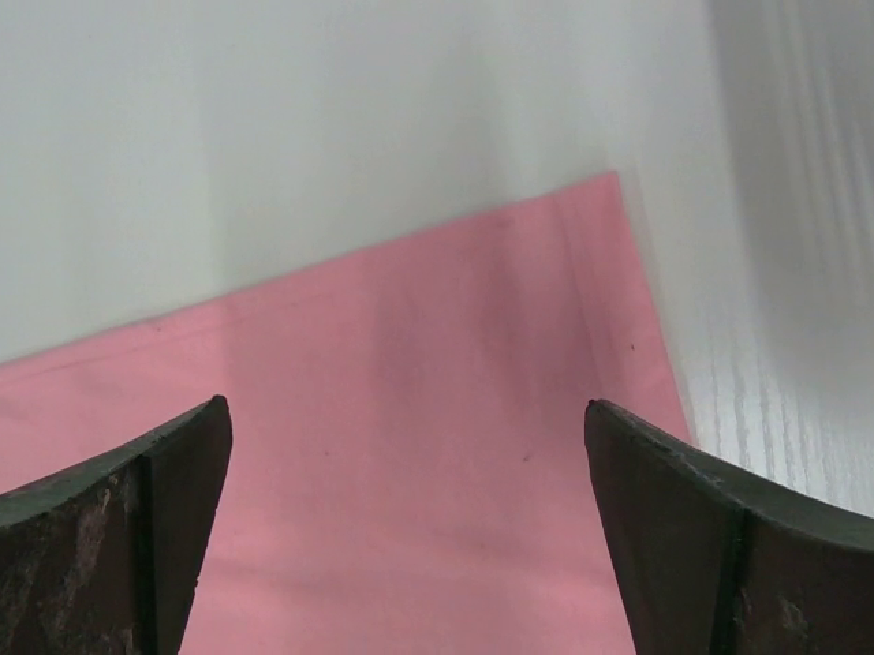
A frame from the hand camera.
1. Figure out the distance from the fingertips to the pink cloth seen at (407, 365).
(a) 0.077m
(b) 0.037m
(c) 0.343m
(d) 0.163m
(a)
